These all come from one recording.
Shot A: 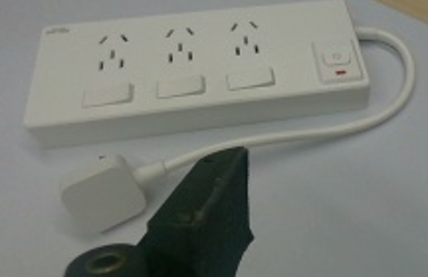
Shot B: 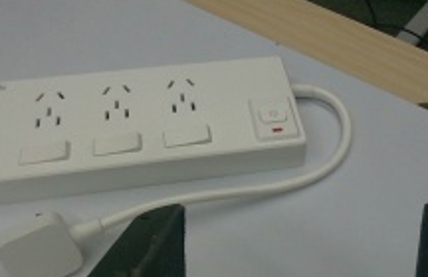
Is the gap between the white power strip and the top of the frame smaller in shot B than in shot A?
No

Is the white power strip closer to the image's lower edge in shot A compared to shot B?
No

